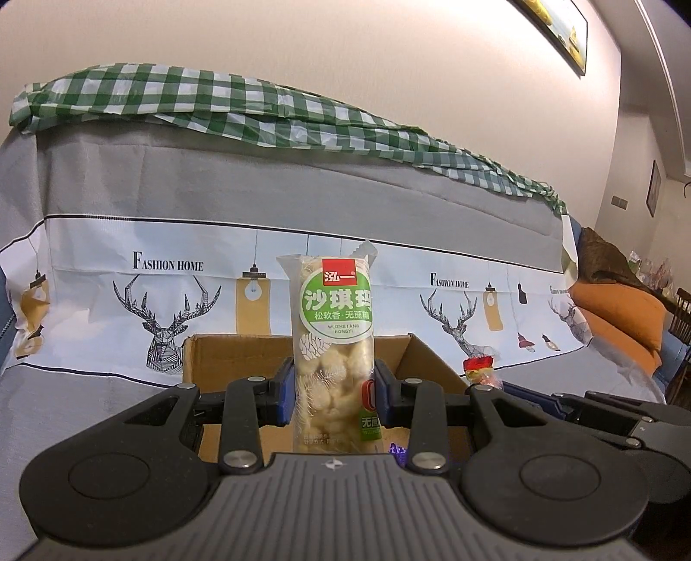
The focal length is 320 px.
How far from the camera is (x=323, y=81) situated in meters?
0.639

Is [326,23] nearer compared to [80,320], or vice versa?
[80,320]

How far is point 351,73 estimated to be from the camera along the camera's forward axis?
0.655m

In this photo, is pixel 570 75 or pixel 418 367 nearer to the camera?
pixel 418 367

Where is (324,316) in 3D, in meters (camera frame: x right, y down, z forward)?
(-0.006, 0.012, 0.148)

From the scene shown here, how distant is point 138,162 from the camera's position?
0.431 meters

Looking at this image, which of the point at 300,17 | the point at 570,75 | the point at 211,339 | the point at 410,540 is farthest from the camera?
the point at 570,75

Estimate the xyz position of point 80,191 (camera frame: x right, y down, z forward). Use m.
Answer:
(-0.419, -0.159, 0.383)

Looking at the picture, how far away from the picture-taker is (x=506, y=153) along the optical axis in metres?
0.944

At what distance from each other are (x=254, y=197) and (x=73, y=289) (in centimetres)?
36.4

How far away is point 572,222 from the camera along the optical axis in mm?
1126

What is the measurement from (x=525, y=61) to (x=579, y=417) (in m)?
1.343

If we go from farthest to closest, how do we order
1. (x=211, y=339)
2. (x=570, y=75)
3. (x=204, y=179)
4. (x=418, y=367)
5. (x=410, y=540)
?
(x=570, y=75) → (x=204, y=179) → (x=418, y=367) → (x=211, y=339) → (x=410, y=540)

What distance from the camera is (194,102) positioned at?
17.09 inches

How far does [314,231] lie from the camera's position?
1.966 feet

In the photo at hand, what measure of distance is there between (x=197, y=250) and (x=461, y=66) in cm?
91.2

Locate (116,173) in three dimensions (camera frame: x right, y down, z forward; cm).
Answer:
(-36.6, -19.2, 41.5)

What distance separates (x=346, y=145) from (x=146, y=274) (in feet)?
1.434

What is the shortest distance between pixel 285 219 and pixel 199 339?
0.333 m

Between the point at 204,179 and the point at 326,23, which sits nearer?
the point at 204,179

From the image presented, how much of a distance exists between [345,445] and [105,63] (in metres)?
0.815

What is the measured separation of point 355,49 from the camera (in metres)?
0.634

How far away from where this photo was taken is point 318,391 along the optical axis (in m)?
0.135
